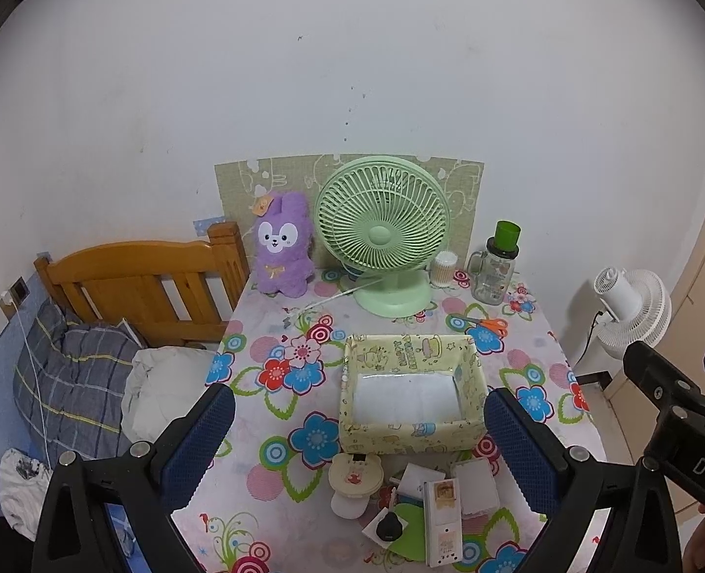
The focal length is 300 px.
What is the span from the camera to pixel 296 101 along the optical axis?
517 millimetres

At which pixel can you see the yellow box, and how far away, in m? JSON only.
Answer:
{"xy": [410, 390], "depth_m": 0.470}

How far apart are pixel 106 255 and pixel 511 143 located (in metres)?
1.120

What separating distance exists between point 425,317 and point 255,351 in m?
0.353

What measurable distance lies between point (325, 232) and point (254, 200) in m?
0.256

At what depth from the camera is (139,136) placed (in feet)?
1.713

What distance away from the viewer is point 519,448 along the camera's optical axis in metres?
0.074

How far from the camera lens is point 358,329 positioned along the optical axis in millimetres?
595

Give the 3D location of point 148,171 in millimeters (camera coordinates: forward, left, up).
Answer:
(583, 506, 291)

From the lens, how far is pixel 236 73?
1.533ft

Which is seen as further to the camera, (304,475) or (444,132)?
(444,132)

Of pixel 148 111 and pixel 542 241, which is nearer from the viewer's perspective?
pixel 148 111

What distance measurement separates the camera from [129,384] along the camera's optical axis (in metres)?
0.639

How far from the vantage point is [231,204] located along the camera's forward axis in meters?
0.656

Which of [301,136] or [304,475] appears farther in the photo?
[301,136]

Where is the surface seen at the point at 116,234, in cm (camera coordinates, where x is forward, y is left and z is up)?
(68.4, 70.3, 16.2)

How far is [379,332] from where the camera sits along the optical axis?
0.586m

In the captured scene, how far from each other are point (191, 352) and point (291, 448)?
1.253 ft
